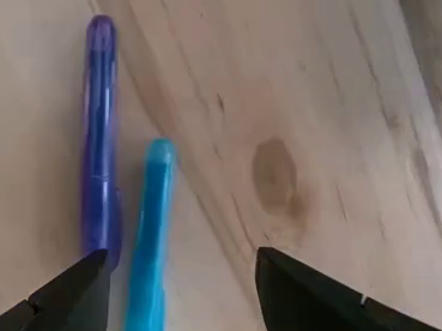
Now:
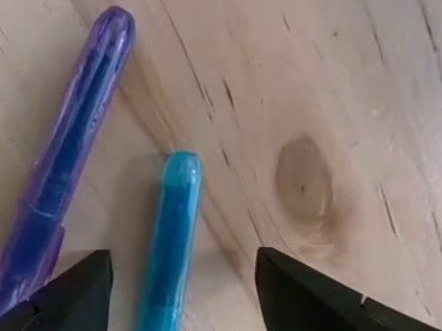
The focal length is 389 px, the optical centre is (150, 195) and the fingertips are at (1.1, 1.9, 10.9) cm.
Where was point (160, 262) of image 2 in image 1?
[147, 223]
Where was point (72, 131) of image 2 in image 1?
[98, 114]
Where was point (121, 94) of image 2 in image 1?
[137, 91]
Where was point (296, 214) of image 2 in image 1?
[268, 200]
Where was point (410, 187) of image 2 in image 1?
[358, 184]
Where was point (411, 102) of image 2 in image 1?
[358, 119]
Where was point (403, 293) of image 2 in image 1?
[352, 269]
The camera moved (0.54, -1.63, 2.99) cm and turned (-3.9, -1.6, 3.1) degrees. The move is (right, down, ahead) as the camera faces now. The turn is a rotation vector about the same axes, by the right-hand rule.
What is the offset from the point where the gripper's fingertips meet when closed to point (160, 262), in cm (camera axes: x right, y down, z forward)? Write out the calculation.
Same point in image 1: (147, 223)
Lens distortion: small
Corrected for the turn = (147, 223) rotated by (3.9, 1.6, -3.1) degrees = (159, 196)
Disparity in y = 196 - 262 = -66 px
Pixels from centre = 196 - 195 = 1 px
Depth = (focal length × move down - pixels from centre × move ahead) / disparity = (389 × (-1.63) - 1 × 2.99) / (-66) = (-634.07 - 2.99) / (-66) = -637.06 / (-66) = 9.7 cm
Right of the camera = (x - centre x) × depth / focal length = (160 - 150) × 9.7 / 389 = 0.2 cm
Down from the camera = (y - centre y) × depth / focal length = (262 - 195) × 9.7 / 389 = 1.7 cm
From the fingertips = (right, down, depth) - fingertips = (0.2, 1.7, 9.7) - (1.1, 1.9, 10.9) = (-0.9, -0.2, -1.2) cm
Between the fingers? yes
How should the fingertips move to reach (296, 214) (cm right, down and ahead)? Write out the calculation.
Same point in image 1: (268, 200)
Lens distortion: small
Corrected for the turn = (268, 200) rotated by (3.9, 1.6, -3.1) degrees = (280, 167)
Disparity in y = 167 - 214 = -47 px
Pixels from centre = 167 - 195 = -28 px
Depth = (focal length × move down - pixels from centre × move ahead) / disparity = (389 × (-1.63) - (-28) × 2.99) / (-47) = (-634.07 - (-83.72)) / (-47) = -550.35 / (-47) = 11.7 cm
Right of the camera = (x - centre x) × depth / focal length = (296 - 150) × 11.7 / 389 = 4.4 cm
Down from the camera = (y - centre y) × depth / focal length = (214 - 195) × 11.7 / 389 = 0.6 cm
From the fingertips = (right, down, depth) - fingertips = (4.4, 0.6, 11.7) - (1.1, 1.9, 10.9) = (3.3, -1.3, 0.8) cm
Between the fingers? maybe
